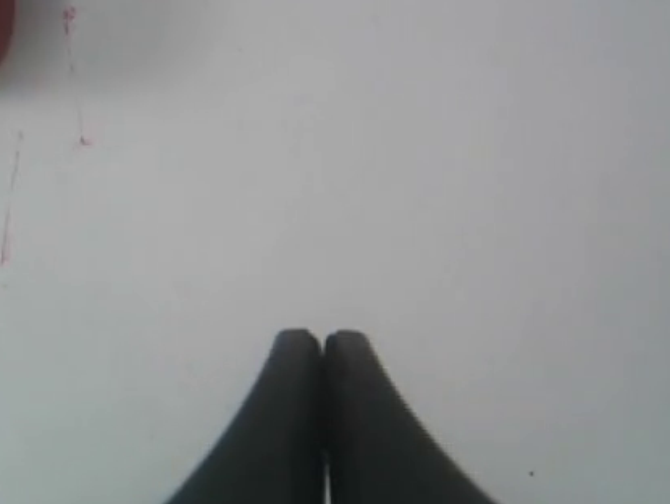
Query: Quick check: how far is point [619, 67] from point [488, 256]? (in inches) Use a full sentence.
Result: The actual distance between point [619, 67] and point [488, 256] is close to 2.6 in.
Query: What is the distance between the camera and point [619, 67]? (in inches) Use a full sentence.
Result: Relative to the camera, point [619, 67] sits at a depth of 9.1 in.
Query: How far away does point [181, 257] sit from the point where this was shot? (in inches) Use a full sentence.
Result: Point [181, 257] sits 9.5 in from the camera.
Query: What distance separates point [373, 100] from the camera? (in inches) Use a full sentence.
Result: Along the camera's viewing axis, point [373, 100] is 9.2 in out.
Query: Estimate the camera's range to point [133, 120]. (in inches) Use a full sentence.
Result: Measured from the camera, point [133, 120] is 9.3 in away.
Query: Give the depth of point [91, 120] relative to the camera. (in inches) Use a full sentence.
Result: In this image, the depth of point [91, 120] is roughly 9.3 in.
